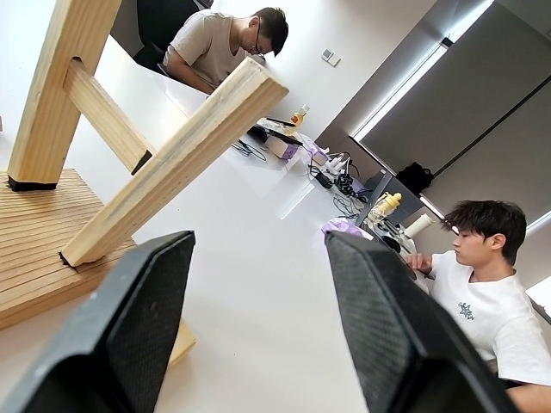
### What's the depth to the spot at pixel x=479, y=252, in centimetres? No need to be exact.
91 cm

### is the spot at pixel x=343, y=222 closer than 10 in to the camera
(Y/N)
N

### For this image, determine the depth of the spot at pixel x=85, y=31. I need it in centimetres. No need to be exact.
20 cm

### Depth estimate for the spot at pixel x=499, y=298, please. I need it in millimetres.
840 mm

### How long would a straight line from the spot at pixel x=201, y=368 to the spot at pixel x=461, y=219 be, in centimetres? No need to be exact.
105 cm

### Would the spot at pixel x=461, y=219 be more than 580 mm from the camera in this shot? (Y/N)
Y

